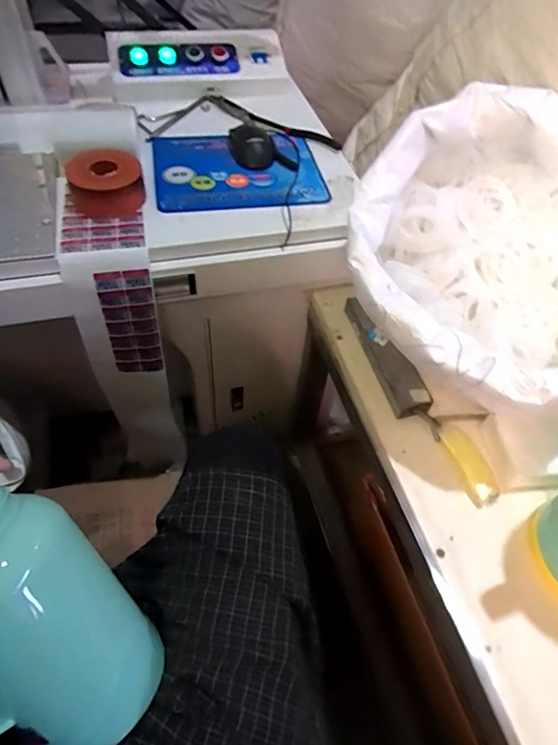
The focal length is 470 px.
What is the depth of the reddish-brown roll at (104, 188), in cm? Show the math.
Opposite edges: (67, 183), (143, 183)
Real size ≈ 10.5 cm
Size in the image = 143 − 67 = 76 px
Distance = focal length × real size / size in the image = 470 × 10.5 / 76 = 64.9 cm
